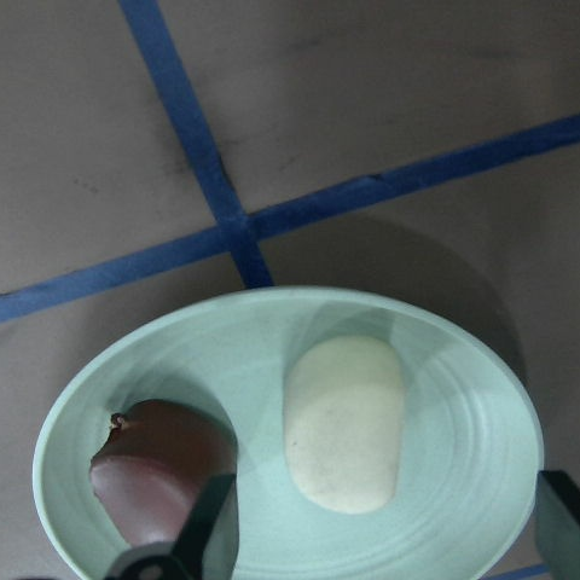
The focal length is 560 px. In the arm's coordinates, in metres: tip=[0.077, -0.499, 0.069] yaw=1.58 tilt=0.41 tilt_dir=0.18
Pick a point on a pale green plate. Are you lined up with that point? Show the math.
Pale green plate: at (220, 355)
Spot straight below the gripper: (370, 421)
Error right in the picture ~ -0.052 m
Error up in the picture ~ 0.006 m
Picture right, in the arm's axes = (cos(yaw), sin(yaw)) = (cos(1.58), sin(1.58)) = (-0.009, 1.000)
Picture up, in the arm's axes = (-sin(yaw), cos(yaw)) = (-1.000, -0.009)
Move = error right * picture right + error up * picture up = -0.052 * (-0.009, 1.000) + 0.006 * (-1.000, -0.009) = (-0.006, -0.052) m
Target = tip + move = (0.077, -0.499) + (-0.006, -0.052) = (0.071, -0.551) m
Length of the move = sqrt((-0.006)**2 + (-0.052)**2) = 0.052 m
Lined up (within 0.02 m)? 0.052 >= 0.02, so no
